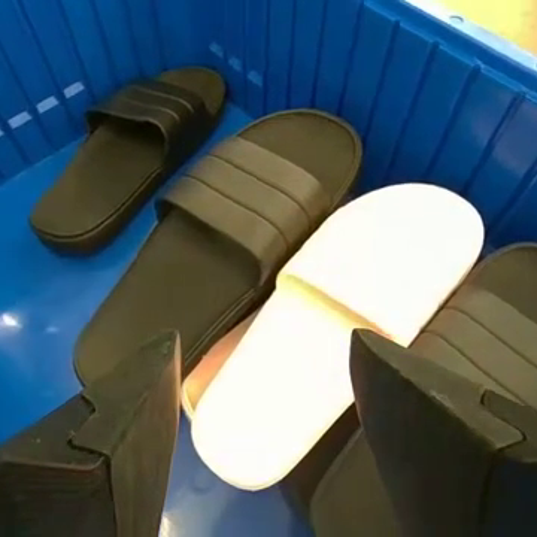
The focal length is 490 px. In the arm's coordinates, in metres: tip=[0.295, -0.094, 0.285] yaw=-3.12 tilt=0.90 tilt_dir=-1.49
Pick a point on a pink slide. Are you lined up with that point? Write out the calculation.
Pink slide: pixel (354, 299)
Going straight down, the gripper lands at: (273, 485)
Error right in the image ≈ 0.055 m
Error up in the image ≈ 0.103 m
Image right, in the arm's axes = (cos(yaw), sin(yaw)) = (cos(-3.12), sin(-3.12)) = (-1.000, -0.022)
Image up, in the arm's axes = (-sin(yaw), cos(yaw)) = (0.022, -1.000)
Move = error right * image right + error up * image up = 0.055 * (-1.000, -0.022) + 0.103 * (0.022, -1.000) = (-0.053, -0.104) m
New position = tip + move = (0.295, -0.094) + (-0.053, -0.104) = (0.242, -0.198) m
Distance to move = sqrt((-0.053)^2 + (-0.104)^2) = 0.117 m
Lined up (within 0.02 m)? 0.117 >= 0.02, so no
